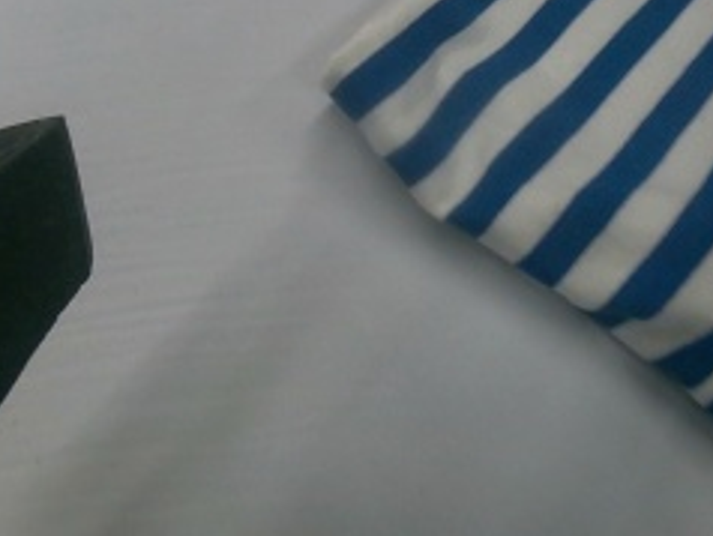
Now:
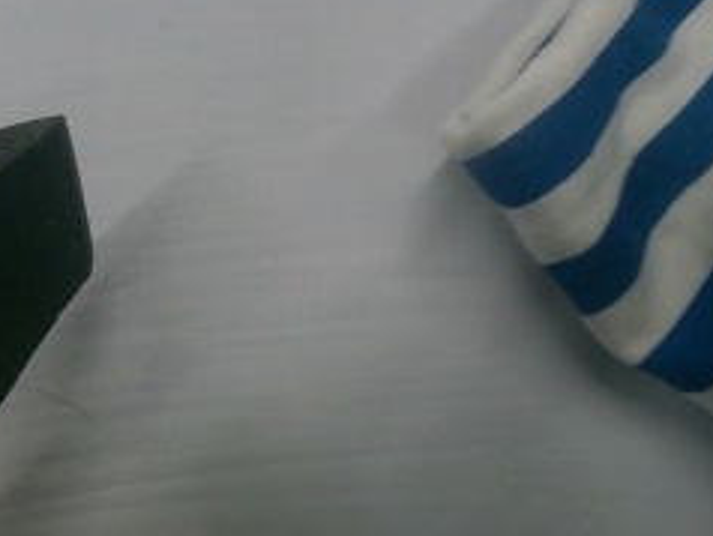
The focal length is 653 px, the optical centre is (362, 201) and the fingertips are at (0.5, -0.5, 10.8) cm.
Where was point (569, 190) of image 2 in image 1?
[392, 103]
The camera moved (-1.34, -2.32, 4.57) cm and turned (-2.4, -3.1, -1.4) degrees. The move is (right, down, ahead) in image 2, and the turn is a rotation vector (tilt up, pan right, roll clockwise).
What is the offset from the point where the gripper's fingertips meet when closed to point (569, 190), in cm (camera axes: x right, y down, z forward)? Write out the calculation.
Same point in image 1: (392, 103)
Lens distortion: small
With the camera's turn undone = (392, 103) rotated by (2.4, 3.1, 1.4) degrees = (431, 76)
Parallax in x = 431 - 569 = -138 px
Pixels from centre = 431 - 362 = 69 px
Depth = (focal length × move right - pixels from centre × move ahead) / parallax = (653 × (-1.34) - 69 × 4.57) / (-138) = (-875.02 - 315.33) / (-138) = -1190.35 / (-138) = 8.6 cm
Right of the camera = (x - centre x) × depth / focal length = (569 - 362) × 8.6 / 653 = 2.7 cm
Down from the camera = (y - centre y) × depth / focal length = (190 - 201) × 8.6 / 653 = -0.1 cm
Offset = (right, down, depth) - fingertips = (2.7, -0.1, 8.6) - (0.5, -0.5, 10.8) = (2.2, 0.4, -2.2) cm
Would the fingertips close on that exact spot? maybe
